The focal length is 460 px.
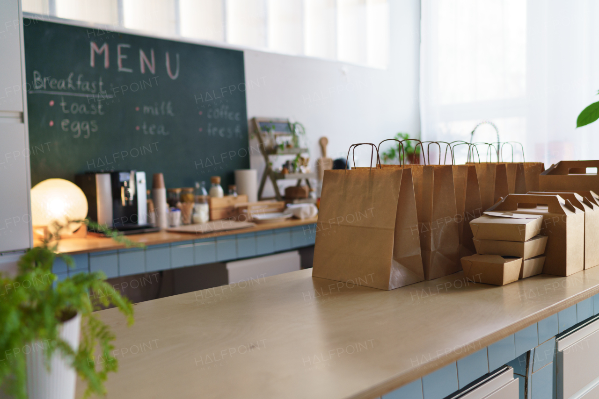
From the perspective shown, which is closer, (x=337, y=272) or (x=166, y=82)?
(x=337, y=272)

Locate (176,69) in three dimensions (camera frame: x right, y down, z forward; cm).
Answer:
(-83, -88, 306)

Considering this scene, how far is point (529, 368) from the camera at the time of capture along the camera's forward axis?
1.01 meters

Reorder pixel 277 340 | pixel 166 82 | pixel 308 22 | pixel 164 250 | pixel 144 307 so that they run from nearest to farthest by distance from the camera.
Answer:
pixel 277 340, pixel 144 307, pixel 164 250, pixel 166 82, pixel 308 22

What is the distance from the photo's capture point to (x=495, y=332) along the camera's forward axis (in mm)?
819

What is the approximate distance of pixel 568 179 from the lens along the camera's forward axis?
1541 mm

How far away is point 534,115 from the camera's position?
4.00m

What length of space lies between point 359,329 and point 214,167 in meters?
2.58

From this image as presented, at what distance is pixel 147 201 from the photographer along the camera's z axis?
2781 millimetres

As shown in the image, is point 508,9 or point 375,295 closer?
point 375,295

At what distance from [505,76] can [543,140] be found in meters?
0.71

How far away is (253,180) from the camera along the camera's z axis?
331 cm

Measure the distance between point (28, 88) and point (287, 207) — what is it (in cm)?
173

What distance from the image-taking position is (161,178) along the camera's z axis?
280 centimetres

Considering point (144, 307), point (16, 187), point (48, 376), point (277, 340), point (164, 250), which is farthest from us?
point (164, 250)

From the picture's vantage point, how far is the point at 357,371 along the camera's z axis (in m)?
0.68

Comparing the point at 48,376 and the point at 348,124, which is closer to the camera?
the point at 48,376

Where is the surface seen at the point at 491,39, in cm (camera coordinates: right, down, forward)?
(179, -149, 425)

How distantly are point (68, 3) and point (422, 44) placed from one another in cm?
350

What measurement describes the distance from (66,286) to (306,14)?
3749 mm

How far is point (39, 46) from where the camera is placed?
2.52 meters

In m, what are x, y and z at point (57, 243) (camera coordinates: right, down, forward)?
(-0.29, 0.05, 0.55)

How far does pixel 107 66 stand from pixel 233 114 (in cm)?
92
